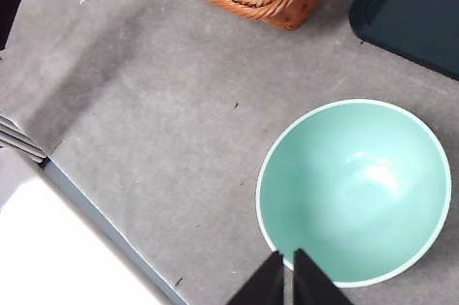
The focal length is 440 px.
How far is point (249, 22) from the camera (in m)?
0.43
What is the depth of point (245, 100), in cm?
39.3
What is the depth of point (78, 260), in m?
0.40
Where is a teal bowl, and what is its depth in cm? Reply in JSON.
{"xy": [354, 180], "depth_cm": 31.7}
